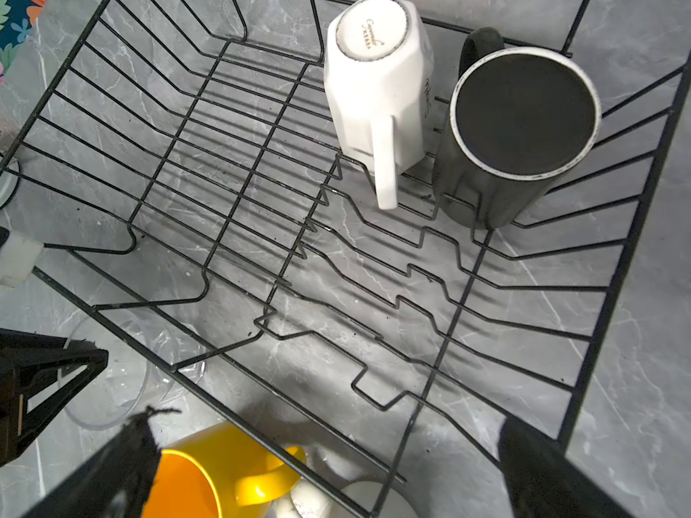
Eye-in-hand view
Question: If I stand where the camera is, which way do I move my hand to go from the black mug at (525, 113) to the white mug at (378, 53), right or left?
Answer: left

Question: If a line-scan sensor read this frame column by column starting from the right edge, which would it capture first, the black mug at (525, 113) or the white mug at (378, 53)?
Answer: the black mug

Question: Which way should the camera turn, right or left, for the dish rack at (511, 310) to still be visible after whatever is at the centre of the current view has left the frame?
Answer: right

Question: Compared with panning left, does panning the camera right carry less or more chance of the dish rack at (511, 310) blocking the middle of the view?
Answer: more

